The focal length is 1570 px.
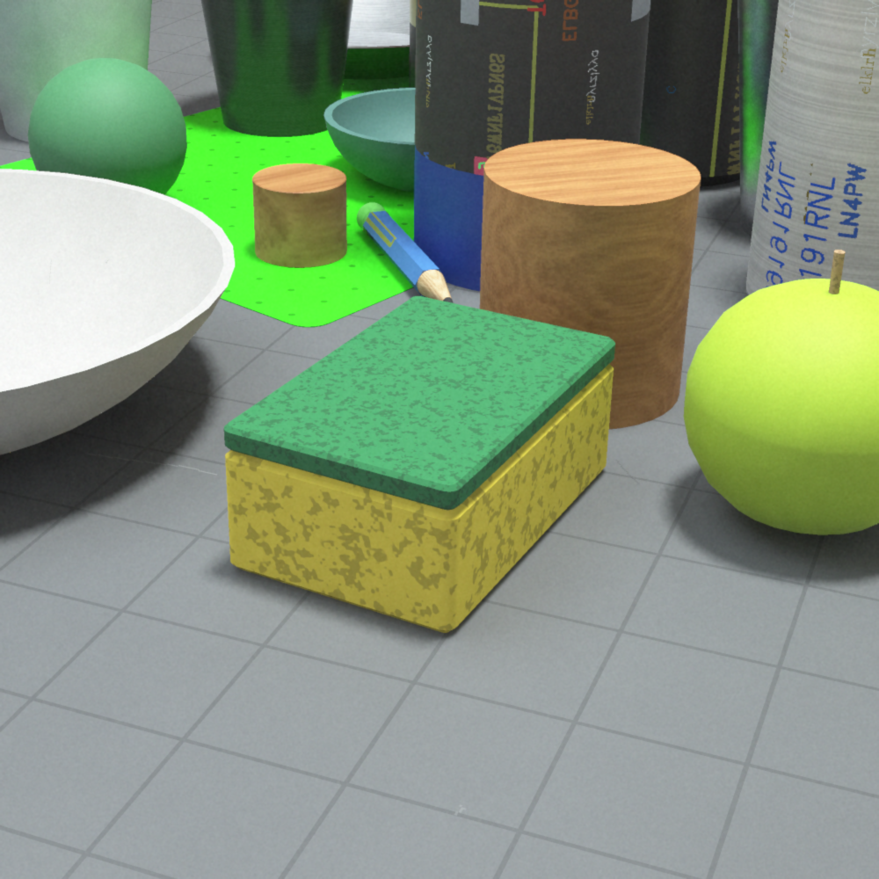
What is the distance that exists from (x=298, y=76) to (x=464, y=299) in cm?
19.2

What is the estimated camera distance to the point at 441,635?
344 millimetres

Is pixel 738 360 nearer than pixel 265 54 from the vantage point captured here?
Yes

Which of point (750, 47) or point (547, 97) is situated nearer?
point (547, 97)

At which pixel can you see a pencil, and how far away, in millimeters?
(403, 252), 527 millimeters

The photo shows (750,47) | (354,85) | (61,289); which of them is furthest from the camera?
(354,85)

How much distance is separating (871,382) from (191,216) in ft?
0.701

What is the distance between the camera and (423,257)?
20.53 inches

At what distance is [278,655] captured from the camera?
337mm

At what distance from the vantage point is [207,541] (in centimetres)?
37.8

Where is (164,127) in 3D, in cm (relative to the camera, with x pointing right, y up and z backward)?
(-9.7, 11.1, -55.7)

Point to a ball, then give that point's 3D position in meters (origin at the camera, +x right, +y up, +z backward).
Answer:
(109,126), at (-0.115, 0.109, -0.545)

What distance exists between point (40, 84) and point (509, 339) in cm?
33.2

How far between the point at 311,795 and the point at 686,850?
7.0cm

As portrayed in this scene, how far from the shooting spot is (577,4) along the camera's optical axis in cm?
47.8

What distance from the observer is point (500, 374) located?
37.6 cm

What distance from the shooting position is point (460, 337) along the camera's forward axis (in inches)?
15.56

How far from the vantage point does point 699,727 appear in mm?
317

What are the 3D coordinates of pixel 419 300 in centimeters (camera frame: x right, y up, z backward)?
(-0.5, 3.7, -41.7)
